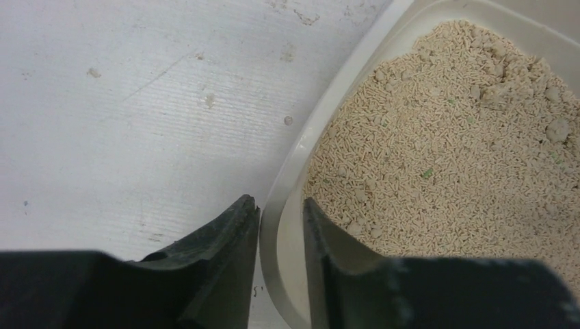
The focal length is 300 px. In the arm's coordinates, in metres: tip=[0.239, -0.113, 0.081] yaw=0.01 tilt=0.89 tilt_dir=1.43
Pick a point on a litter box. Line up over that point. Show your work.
Litter box: at (536, 23)
Going straight down, the gripper lands at: (278, 201)
Error right in the picture: about 0.200 m
Error up in the picture: about 0.124 m
Picture right, in the arm's axes = (cos(yaw), sin(yaw)) = (cos(0.01), sin(0.01)) = (1.000, 0.010)
Picture up, in the arm's axes = (-sin(yaw), cos(yaw)) = (-0.010, 1.000)
Move = error right * picture right + error up * picture up = 0.200 * (1.000, 0.010) + 0.124 * (-0.010, 1.000) = (0.199, 0.126) m
Goal = tip + move = (0.239, -0.113) + (0.199, 0.126) = (0.438, 0.013) m
Distance to move = sqrt(0.199^2 + 0.126^2) = 0.236 m
Lined up before the move (within 0.02 m)? 0.236 >= 0.02, so no
